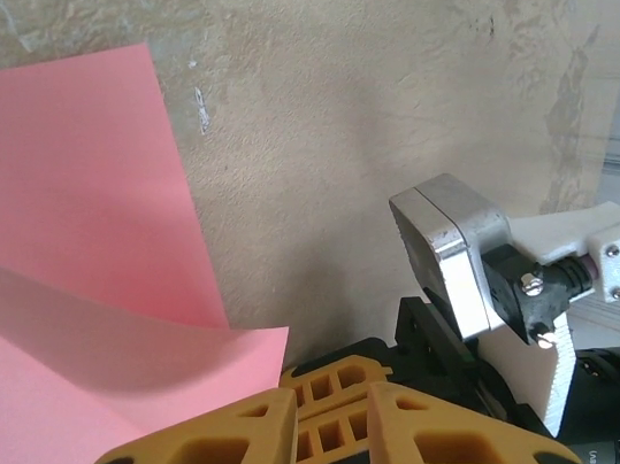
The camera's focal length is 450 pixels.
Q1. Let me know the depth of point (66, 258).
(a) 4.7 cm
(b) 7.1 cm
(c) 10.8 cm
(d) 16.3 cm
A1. c

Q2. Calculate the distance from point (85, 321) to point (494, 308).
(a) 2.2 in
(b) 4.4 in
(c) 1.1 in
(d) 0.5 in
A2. b

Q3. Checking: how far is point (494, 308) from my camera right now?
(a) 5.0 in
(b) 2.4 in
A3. a

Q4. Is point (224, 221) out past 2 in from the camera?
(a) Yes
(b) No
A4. a

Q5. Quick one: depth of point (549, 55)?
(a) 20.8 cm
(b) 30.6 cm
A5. b

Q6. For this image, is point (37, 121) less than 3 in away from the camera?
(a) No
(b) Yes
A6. a

